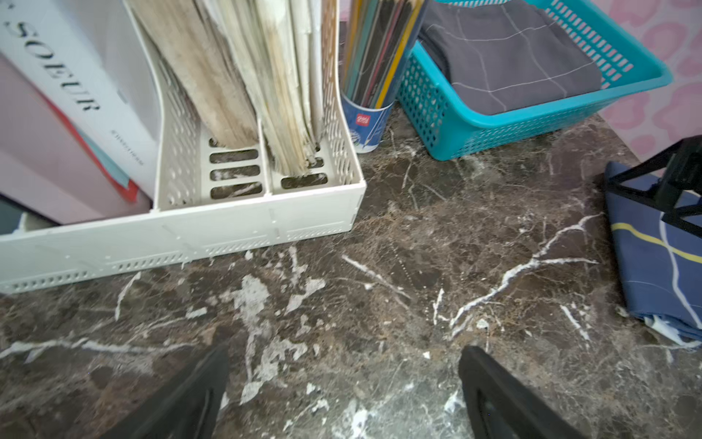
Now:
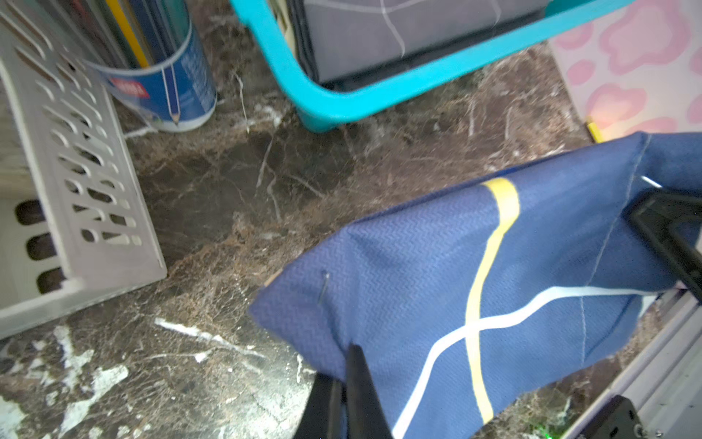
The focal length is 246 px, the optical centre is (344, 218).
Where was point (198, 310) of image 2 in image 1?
[367, 255]
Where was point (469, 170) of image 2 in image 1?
[555, 198]
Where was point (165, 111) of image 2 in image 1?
[366, 136]
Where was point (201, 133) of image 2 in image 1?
[370, 156]
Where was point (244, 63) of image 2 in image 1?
[393, 123]
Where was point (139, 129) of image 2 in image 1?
hidden
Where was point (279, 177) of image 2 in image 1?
[416, 184]
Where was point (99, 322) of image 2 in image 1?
[312, 249]
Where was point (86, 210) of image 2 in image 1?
[345, 167]
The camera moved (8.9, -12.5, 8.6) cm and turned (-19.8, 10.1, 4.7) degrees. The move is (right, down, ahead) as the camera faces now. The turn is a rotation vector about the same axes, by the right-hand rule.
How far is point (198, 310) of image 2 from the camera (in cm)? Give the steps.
In image 1: (367, 255)
Lens distortion: small
Corrected for the turn = (367, 255) rotated by (19.8, -10.1, -4.7) degrees = (323, 169)
Disparity in y = 169 - 310 = -141 px
Pixels from centre = 169 - 218 = -49 px
Depth = (focal length · move down - pixels from centre · move ahead) / disparity = (246 · (-12.5) - (-49) · 8.6) / (-141) = (-3075 - (-421.4)) / (-141) = -2653.6 / (-141) = 18.8 cm
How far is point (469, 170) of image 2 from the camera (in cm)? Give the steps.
In image 1: (555, 198)
Lens distortion: small
Corrected for the turn = (555, 198) rotated by (19.8, -10.1, -4.7) degrees = (499, 99)
Disparity in y = 99 - 170 = -71 px
Pixels from centre = 99 - 218 = -119 px
Depth = (focal length · move down - pixels from centre · move ahead) / disparity = (246 · (-12.5) - (-119) · 8.6) / (-71) = (-3075 - (-1023.4)) / (-71) = -2051.6 / (-71) = 28.9 cm
